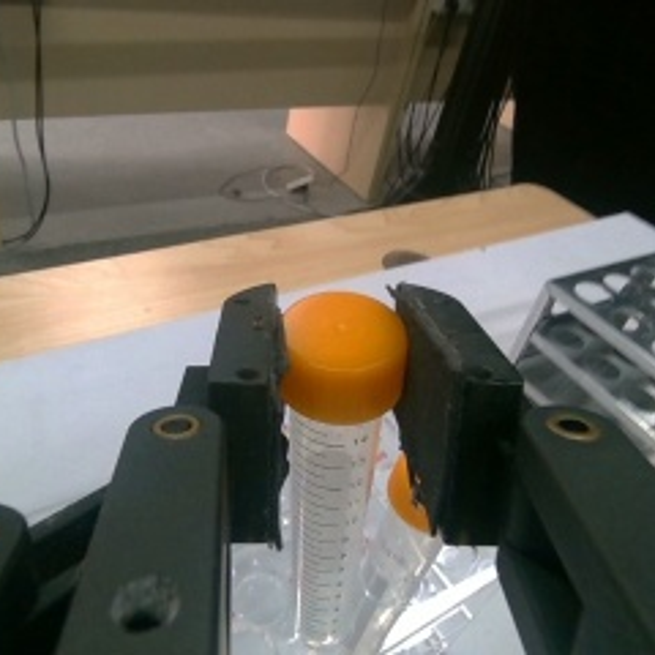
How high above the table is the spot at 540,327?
1.8 inches
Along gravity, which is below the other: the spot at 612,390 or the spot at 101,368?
The spot at 101,368
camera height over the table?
9.1 inches
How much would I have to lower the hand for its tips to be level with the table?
6.2 inches
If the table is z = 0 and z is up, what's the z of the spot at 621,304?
2.9 inches
